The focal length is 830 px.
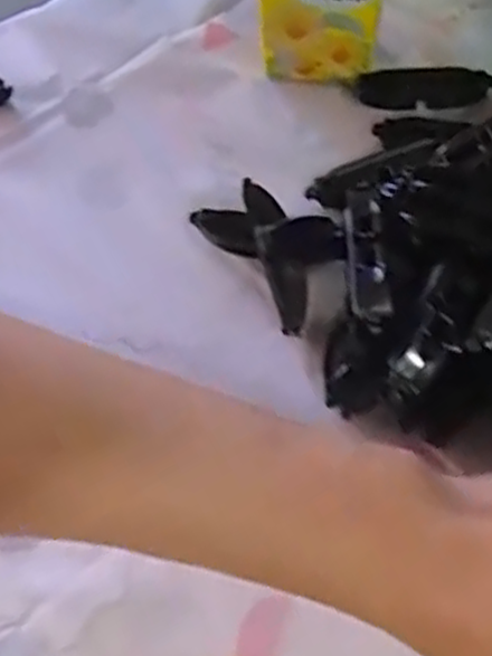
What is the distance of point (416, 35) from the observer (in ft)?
1.607

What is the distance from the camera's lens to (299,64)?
0.483 meters

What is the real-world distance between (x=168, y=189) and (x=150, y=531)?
237 millimetres

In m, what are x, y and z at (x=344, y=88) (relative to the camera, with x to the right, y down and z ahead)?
(0.059, -0.142, 0.481)

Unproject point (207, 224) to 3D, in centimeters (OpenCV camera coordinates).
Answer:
(-2.0, -5.5, 44.0)

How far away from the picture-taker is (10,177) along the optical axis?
1.554ft

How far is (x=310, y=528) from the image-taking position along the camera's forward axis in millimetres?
264

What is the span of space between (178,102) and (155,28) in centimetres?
5.8

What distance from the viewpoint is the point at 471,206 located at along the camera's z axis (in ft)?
1.266

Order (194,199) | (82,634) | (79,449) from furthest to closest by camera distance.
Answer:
1. (194,199)
2. (82,634)
3. (79,449)

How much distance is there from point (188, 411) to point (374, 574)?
0.254 feet

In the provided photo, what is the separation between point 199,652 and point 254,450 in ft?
0.442

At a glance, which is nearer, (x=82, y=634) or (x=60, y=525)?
(x=60, y=525)

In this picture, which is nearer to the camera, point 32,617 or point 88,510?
point 88,510

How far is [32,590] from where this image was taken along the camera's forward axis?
0.371 m

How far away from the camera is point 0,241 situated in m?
0.463

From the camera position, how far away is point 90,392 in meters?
0.269

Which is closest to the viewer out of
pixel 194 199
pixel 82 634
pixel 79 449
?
pixel 79 449

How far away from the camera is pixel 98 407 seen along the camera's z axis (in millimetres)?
266

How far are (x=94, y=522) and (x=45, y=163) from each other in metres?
0.262

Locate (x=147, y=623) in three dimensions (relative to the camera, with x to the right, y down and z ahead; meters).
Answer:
(-0.040, 0.122, 0.363)

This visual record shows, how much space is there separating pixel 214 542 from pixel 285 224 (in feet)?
0.569

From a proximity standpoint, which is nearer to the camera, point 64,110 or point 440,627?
point 440,627
